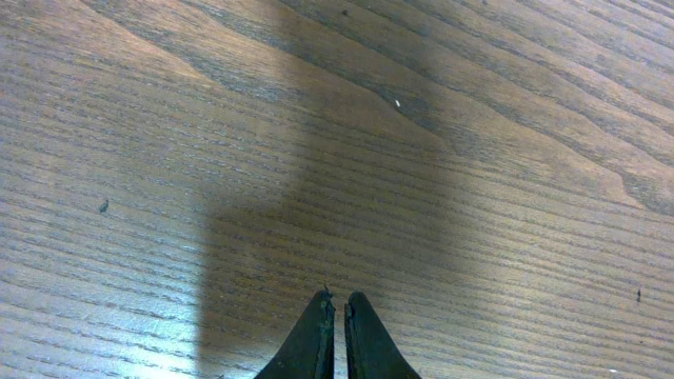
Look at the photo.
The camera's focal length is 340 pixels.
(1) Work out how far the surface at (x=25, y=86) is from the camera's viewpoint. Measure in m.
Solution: Approximately 0.104 m
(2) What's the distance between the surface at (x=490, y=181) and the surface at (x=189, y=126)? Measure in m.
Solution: Approximately 0.110 m
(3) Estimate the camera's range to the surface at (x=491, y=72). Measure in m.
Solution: Approximately 0.134 m
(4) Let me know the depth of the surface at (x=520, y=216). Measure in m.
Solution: Approximately 0.131 m
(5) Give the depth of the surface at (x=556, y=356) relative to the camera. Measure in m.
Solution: Approximately 0.130 m
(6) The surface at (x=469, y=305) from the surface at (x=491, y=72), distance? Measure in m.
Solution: Approximately 0.090 m
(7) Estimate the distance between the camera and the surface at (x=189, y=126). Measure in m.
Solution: Approximately 0.112 m
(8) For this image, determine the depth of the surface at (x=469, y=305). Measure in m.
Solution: Approximately 0.125 m
